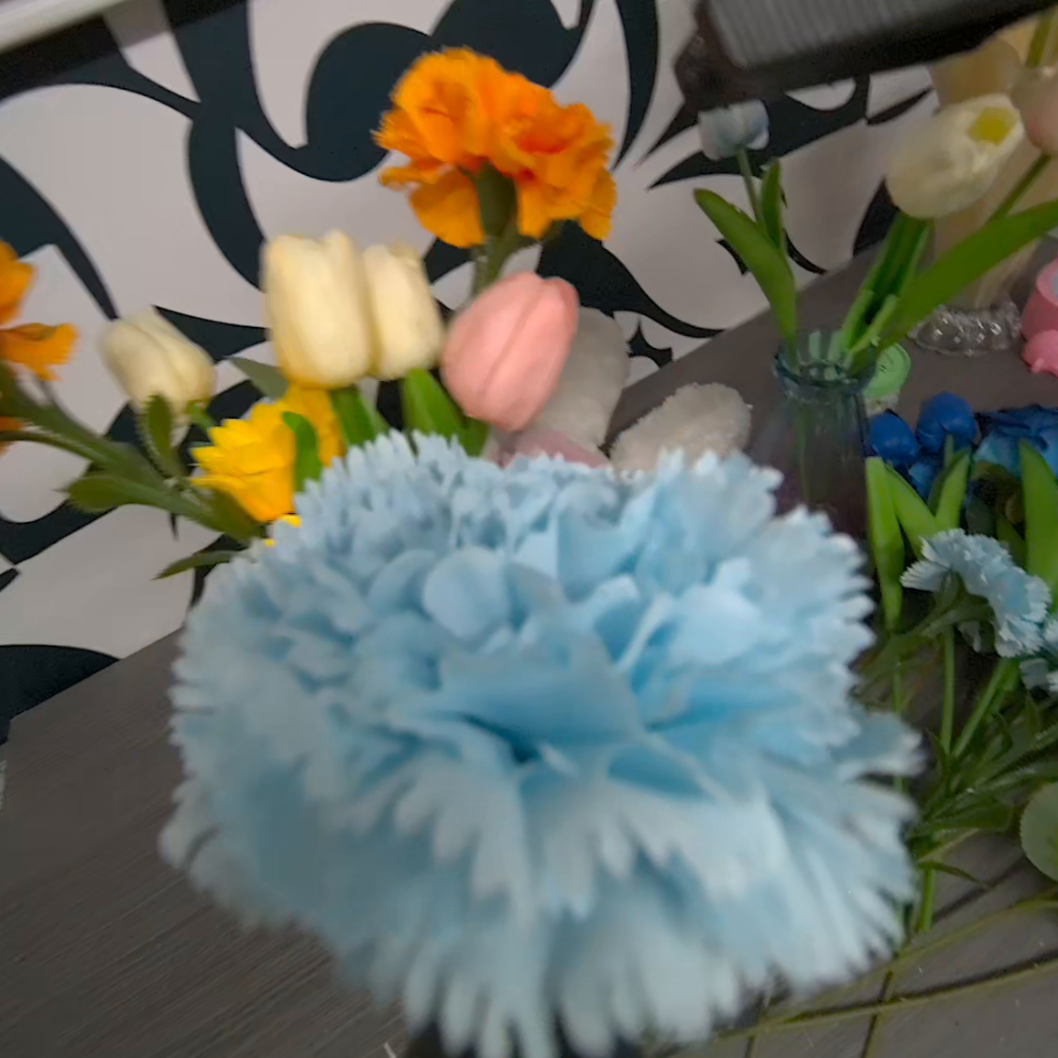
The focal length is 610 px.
Q1. Sweeping sideways from the photo's centre, which direction gets you to the pale-blue bloom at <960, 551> before you hit the edge, right or left?
A1. right

Q2. Does moving the pale-blue bloom to the image centre require decreasing its x-coordinate?
A2. yes

Q3. If the arm drove the camera straight at either of the pale-blue bloom or the orange flower at <471, 116> at the same speed, which would leave more time to stop before impact?
A3. the pale-blue bloom

Q4. Lowering the maximum range of a depth filter until one of the orange flower at <471, 116> or the pale-blue bloom is dropped, which goes first?
A4. the pale-blue bloom

